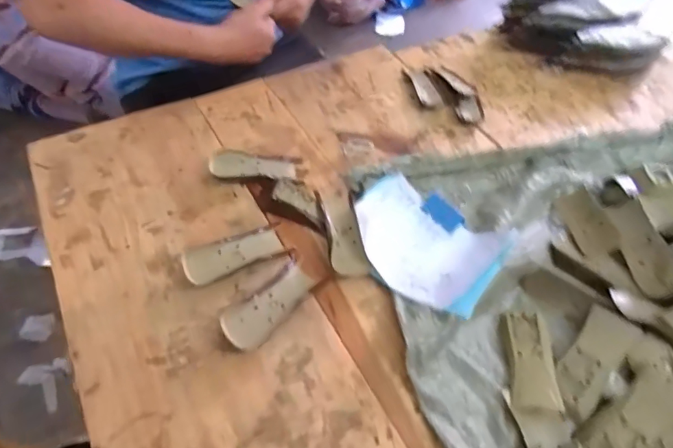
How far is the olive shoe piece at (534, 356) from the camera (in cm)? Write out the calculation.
Edges: (528, 314), (534, 411)
True size ≈ 9.6 cm
Size in pixels = √((534 - 528)² + (411 - 314)²) = 97 px
Focal length ≈ 450 px
Distance = focal length × true size / size in pixels = 450 × 9.6 / 97 = 44.5 cm
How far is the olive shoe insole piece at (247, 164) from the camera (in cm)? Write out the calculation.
Edges: (208, 164), (296, 164)
True size ≈ 11.6 cm
Size in pixels = 296 - 208 = 88 px
Distance = focal length × true size / size in pixels = 450 × 11.6 / 88 = 59.3 cm
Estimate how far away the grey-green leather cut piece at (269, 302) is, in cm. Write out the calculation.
Edges: (226, 339), (310, 278)
True size ≈ 10.9 cm
Size in pixels = √((310 - 226)² + (339 - 278)²) = 104 px
Distance = focal length × true size / size in pixels = 450 × 10.9 / 104 = 47.2 cm
